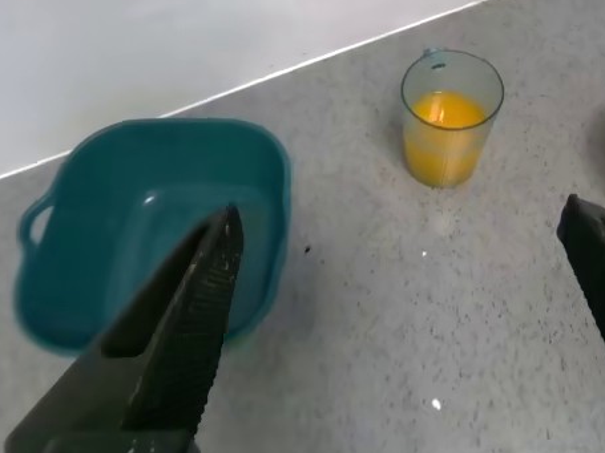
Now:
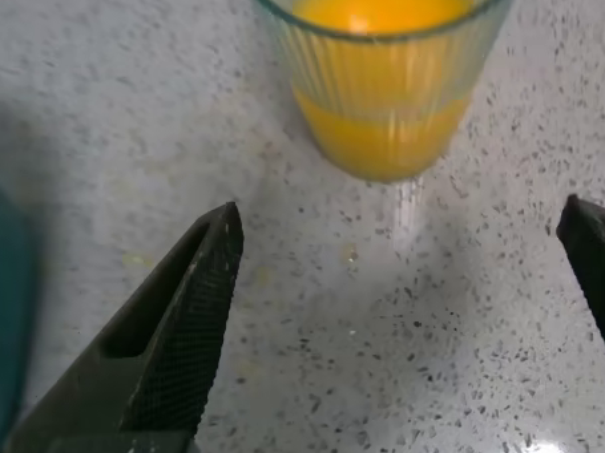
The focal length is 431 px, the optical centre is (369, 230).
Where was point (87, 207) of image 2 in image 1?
[295, 193]
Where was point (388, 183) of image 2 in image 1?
[442, 189]
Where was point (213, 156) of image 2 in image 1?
[356, 173]
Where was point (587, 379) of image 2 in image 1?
[532, 278]
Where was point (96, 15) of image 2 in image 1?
[294, 102]
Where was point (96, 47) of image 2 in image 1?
[295, 118]
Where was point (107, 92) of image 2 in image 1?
[302, 140]
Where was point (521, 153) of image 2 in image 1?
[506, 179]
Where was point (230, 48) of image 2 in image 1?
[363, 122]
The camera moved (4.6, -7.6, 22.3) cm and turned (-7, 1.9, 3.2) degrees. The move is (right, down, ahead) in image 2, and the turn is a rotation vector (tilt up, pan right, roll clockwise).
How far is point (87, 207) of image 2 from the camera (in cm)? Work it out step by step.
In image 1: (295, 193)
Lens distortion: small
Without the rotation = (295, 193) rotated by (7, -1.9, -3.2) degrees = (275, 143)
Disparity in x = 275 − 87 = 188 px
Pixels from centre = 275 − 369 = -94 px
Depth = (focal length × move right − pixels from centre × move ahead) / disparity = (431 × 4.6 − (-94) × 22.3) / 188 = (1982.6 − (-2096.2)) / 188 = 4078.8 / 188 = 21.7 cm
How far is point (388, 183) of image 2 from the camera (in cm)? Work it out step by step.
In image 1: (442, 189)
Lens distortion: small
Without the rotation = (442, 189) rotated by (7, -1.9, -3.2) degrees = (425, 132)
Disparity in y = 132 − 183 = -51 px
Pixels from centre = 132 − 230 = -98 px
Depth = (focal length × move down − pixels from centre × move ahead) / disparity = (431 × (-7.6) − (-98) × 22.3) / (-51) = (-3275.6 − (-2185.4)) / (-51) = -1090.2 / (-51) = 21.4 cm
